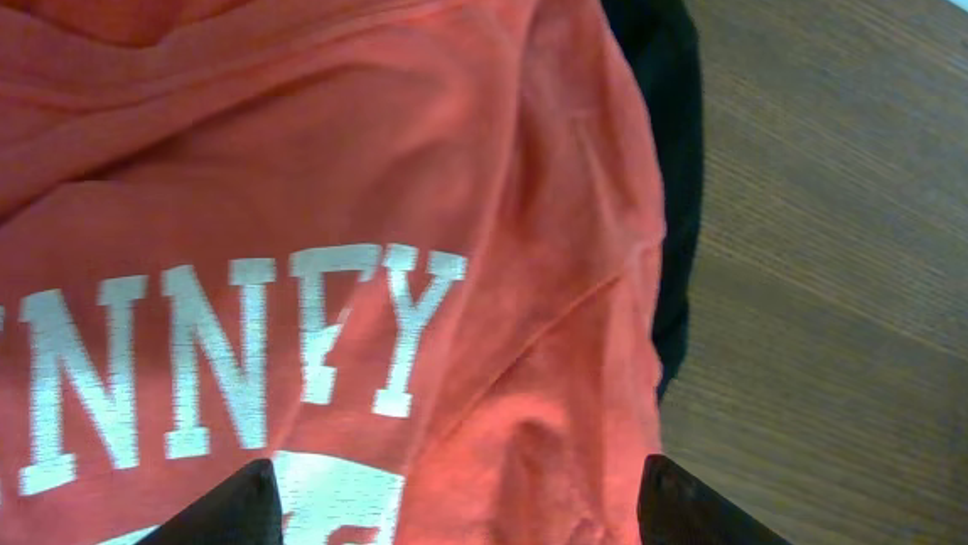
Sideways and up-down adjustment to point the claw at the red T-shirt at 295,226?
Left by 1.5 inches / up by 1.2 inches
How much approach distance remains between the fingertips and the red T-shirt at 295,226?
Around 1.9 inches
